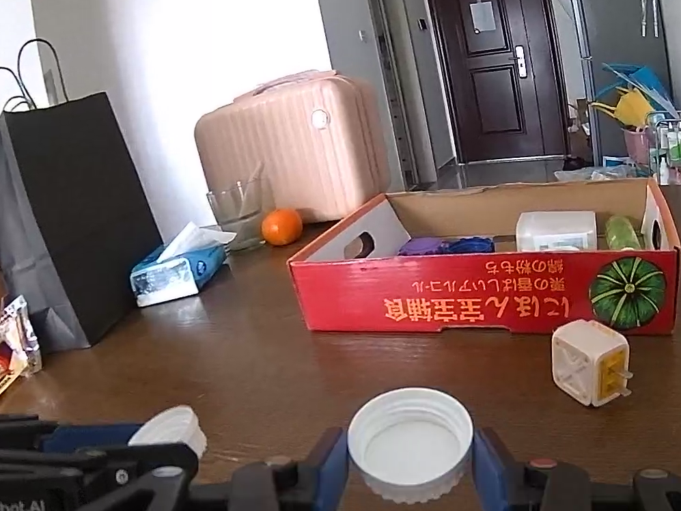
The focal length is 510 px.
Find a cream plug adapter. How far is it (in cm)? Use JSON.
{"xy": [591, 372], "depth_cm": 29.1}
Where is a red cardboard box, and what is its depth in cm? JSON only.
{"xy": [492, 299], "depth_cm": 39.0}
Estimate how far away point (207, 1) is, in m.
2.670
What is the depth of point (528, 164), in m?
4.474
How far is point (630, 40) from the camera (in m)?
2.523
